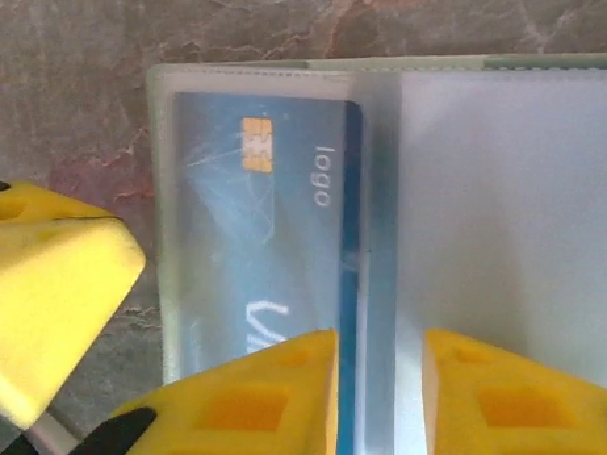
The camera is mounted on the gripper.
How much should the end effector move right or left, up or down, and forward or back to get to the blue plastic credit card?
1.0 in to the left, then 0.8 in up, then 1.5 in forward

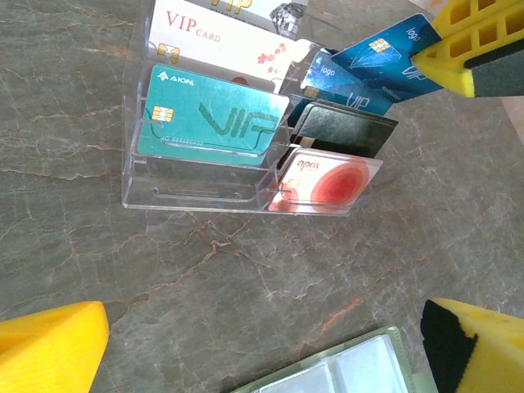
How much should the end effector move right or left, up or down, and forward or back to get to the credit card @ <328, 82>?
1.8 in to the right, then 1.9 in up, then 6.5 in forward

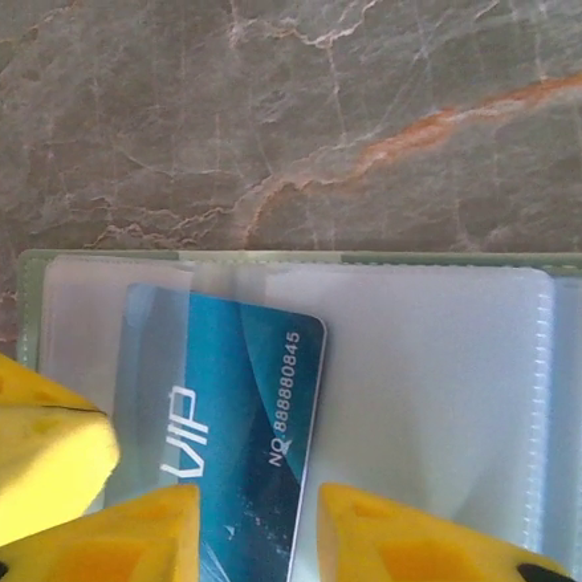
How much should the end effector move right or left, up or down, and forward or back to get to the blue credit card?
0.4 in to the left, then 0.2 in up, then 1.2 in forward

